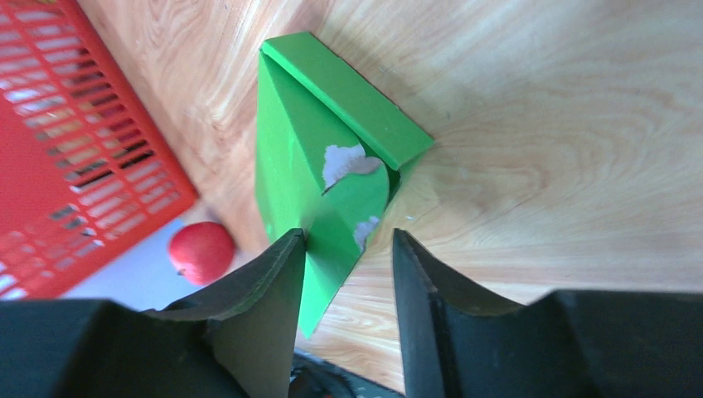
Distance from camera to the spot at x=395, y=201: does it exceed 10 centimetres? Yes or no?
Yes
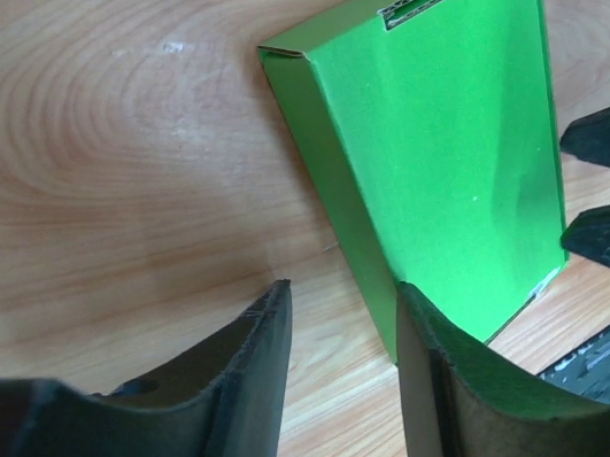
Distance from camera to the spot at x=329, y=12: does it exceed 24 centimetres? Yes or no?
No
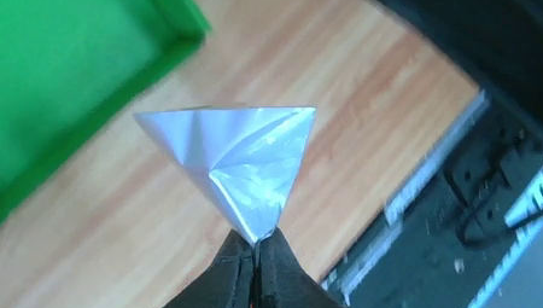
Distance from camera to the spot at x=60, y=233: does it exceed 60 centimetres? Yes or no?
No
